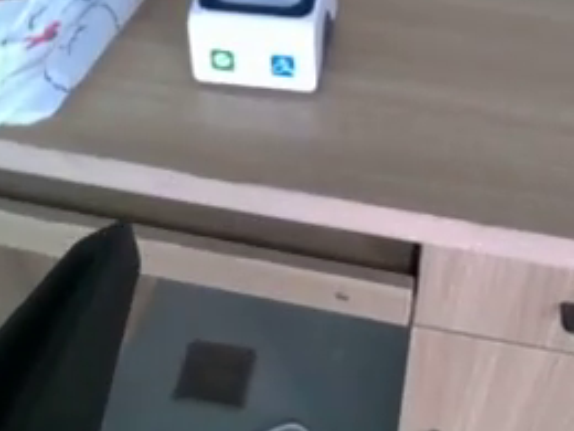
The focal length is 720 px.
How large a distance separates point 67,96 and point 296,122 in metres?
0.164

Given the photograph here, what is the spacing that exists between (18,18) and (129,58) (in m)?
0.078

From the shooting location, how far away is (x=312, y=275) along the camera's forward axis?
506 mm

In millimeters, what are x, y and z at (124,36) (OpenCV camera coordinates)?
(-120, -135, 572)

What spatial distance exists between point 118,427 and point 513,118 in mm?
764

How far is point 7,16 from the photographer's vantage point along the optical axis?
1.666 ft

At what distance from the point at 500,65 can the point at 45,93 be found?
32.6cm

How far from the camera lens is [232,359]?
108.5cm

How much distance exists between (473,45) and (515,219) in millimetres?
177

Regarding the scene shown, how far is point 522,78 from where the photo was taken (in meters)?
0.526

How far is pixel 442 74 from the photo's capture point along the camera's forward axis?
530mm

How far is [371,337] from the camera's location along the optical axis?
42.74 inches

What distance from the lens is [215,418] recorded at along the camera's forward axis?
3.387 ft

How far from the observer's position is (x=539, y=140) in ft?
1.584

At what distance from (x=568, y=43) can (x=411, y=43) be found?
0.123m

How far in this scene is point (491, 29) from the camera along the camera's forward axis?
1.850 ft

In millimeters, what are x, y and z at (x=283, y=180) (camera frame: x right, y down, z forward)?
(-1, -22, 465)

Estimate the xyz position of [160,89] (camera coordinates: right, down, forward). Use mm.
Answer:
(-88, -88, 529)
